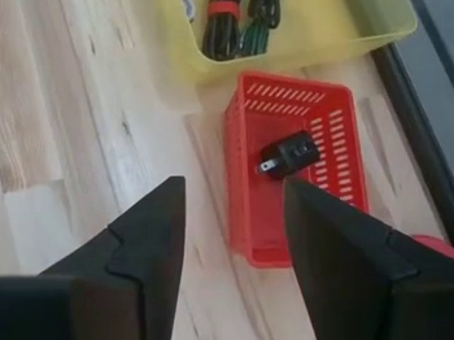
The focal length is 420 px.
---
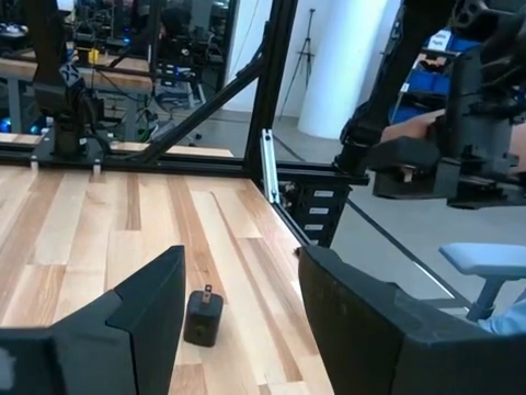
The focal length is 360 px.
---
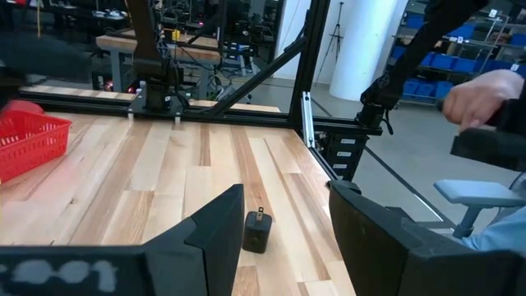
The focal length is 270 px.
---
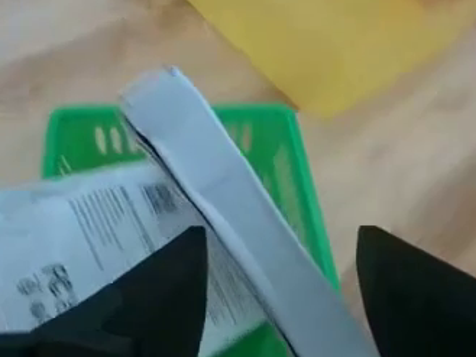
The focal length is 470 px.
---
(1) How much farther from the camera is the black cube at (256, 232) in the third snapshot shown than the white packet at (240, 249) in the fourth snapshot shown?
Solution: 8.3 in
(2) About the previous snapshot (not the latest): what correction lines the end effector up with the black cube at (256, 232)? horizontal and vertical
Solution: Left by 0.8 in / down by 5.7 in
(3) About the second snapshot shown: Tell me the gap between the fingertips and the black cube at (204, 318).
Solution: 9.0 in
